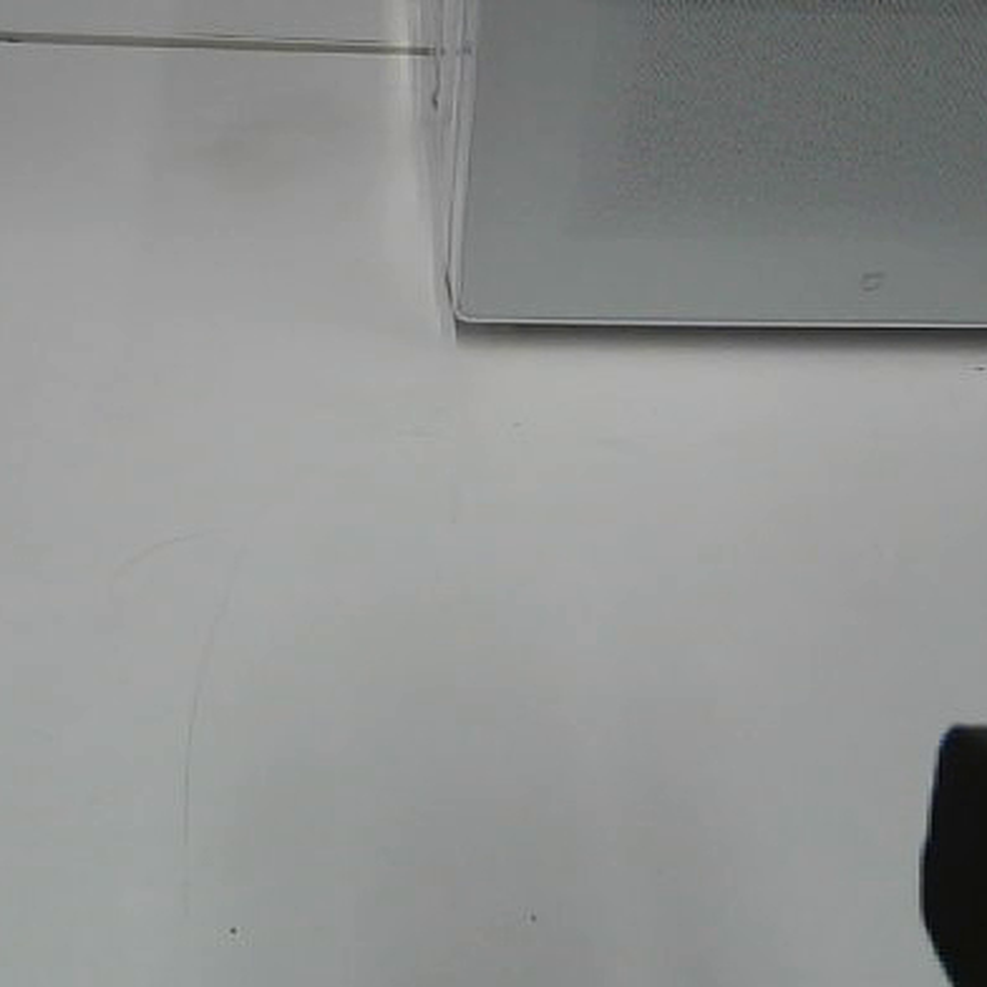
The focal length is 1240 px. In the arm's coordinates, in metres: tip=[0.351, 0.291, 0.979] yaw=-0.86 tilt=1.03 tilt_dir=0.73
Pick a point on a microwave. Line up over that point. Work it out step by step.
Microwave: pixel (859, 180)
Spot straight below the gripper: below the image
Error right in the image ≈ 0.160 m
Error up in the image ≈ 0.370 m
Image right, in the arm's axes = (cos(yaw), sin(yaw)) = (cos(-0.86), sin(-0.86)) = (0.652, -0.758)
Image up, in the arm's axes = (-sin(yaw), cos(yaw)) = (0.758, 0.652)
Move = error right * image right + error up * image up = 0.160 * (0.652, -0.758) + 0.370 * (0.758, 0.652) = (0.385, 0.120) m
Goal = tip + move = (0.351, 0.291) + (0.385, 0.120) = (0.736, 0.411) m
Length of the move = sqrt(0.385^2 + 0.120^2) = 0.403 m
Already lined up (within 0.02 m)? 0.403 >= 0.02, so no
